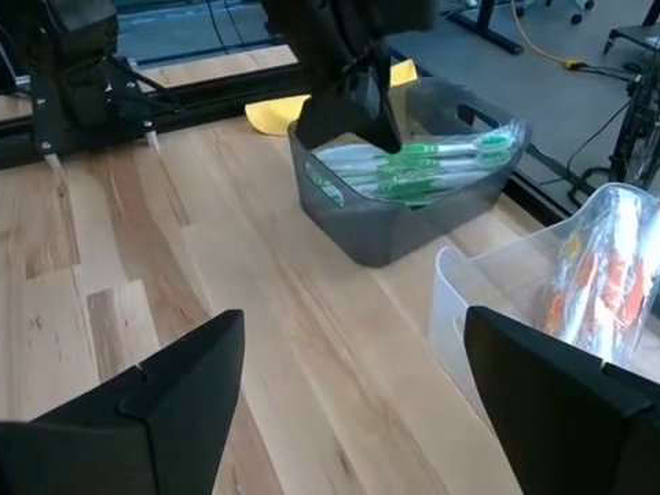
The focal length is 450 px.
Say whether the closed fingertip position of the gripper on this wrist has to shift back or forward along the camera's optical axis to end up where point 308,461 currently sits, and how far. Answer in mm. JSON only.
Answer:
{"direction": "forward", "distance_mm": 164}

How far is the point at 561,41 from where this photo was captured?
9.137 ft

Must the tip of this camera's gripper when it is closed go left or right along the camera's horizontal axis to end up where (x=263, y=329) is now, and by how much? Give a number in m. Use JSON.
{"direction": "left", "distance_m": 0.059}

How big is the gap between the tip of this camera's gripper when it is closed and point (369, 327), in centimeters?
24.0

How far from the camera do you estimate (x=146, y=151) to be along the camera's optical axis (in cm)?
49.9

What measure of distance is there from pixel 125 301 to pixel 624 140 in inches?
67.54

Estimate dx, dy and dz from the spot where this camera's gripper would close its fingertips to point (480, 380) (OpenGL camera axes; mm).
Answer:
(25, -11, 11)

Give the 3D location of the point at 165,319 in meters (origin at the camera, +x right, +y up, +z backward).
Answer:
(-0.128, -0.056, -0.342)

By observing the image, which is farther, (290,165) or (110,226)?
(290,165)

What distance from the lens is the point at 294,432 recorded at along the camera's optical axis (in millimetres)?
286

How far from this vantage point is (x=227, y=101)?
55.2cm

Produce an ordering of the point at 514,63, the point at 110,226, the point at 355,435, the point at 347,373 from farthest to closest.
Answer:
the point at 514,63, the point at 110,226, the point at 347,373, the point at 355,435

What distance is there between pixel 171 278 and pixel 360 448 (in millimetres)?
205

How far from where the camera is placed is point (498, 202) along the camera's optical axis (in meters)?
0.454

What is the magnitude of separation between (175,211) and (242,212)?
6.6cm

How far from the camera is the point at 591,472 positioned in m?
0.066

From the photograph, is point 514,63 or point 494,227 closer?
point 494,227

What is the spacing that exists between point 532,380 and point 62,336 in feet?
1.136

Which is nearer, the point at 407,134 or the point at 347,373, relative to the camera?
the point at 347,373

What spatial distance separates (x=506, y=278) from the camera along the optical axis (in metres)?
0.365

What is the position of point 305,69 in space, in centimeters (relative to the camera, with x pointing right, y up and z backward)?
(-1.8, 12.9, -32.1)

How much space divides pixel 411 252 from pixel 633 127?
5.019ft

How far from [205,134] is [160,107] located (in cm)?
6.1

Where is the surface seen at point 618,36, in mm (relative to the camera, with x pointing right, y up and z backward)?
(1698, 1247, -2644)

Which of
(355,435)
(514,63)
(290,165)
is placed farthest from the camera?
(514,63)

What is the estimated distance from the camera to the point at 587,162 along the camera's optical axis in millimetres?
1884

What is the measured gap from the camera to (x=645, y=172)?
155.3cm
